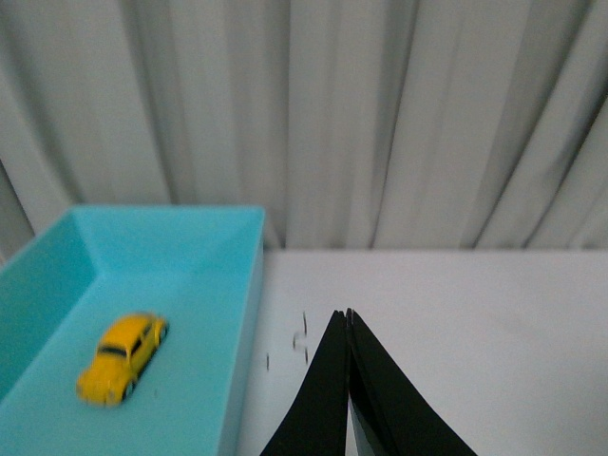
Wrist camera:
Of the yellow beetle toy located at (x=122, y=357) and pixel (x=351, y=281), the one with the larger depth is pixel (x=351, y=281).
From the viewpoint of this photo, pixel (x=408, y=386) is 2.8 in away.
Relative to the camera, pixel (x=579, y=199) sits at a depth of 19.8 in.
The estimated depth of pixel (x=180, y=110) from the camera is 17.6 in.
Between pixel (x=346, y=370) and pixel (x=150, y=199), the one that lies farther from the camera is pixel (x=150, y=199).
Along the camera's viewing axis, pixel (x=160, y=209) is 17.9 in out.
